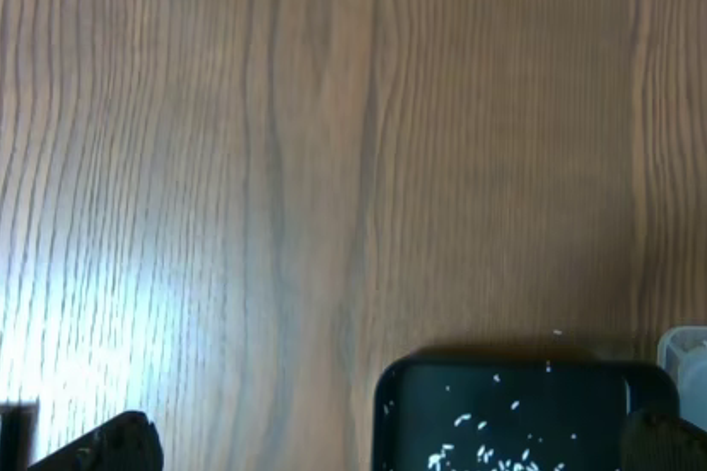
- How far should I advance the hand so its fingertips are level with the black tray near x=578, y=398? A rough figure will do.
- The forward distance from the fingertips along the tool axis to the black tray is 22 cm.
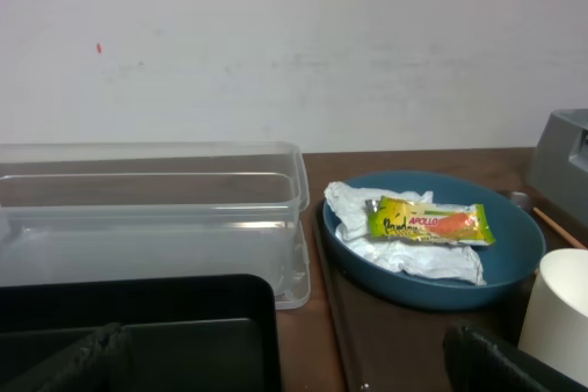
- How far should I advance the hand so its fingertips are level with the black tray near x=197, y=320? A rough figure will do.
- The forward distance from the fingertips along the tool axis to the black tray near x=197, y=320 is 17 cm.
